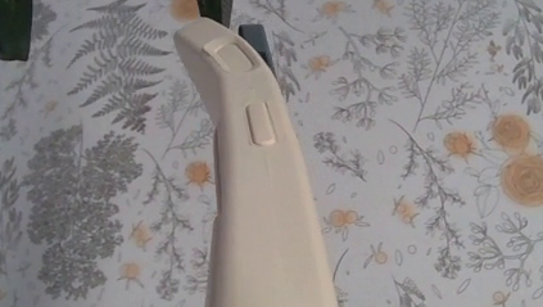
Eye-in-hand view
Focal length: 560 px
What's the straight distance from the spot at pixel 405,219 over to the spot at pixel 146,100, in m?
0.240 m
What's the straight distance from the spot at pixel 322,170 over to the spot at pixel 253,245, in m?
0.364 m
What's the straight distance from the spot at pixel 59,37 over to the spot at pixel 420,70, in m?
0.337 m
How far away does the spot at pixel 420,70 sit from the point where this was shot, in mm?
454 mm
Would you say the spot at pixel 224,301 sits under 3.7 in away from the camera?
yes
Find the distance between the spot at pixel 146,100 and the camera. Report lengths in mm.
486 mm
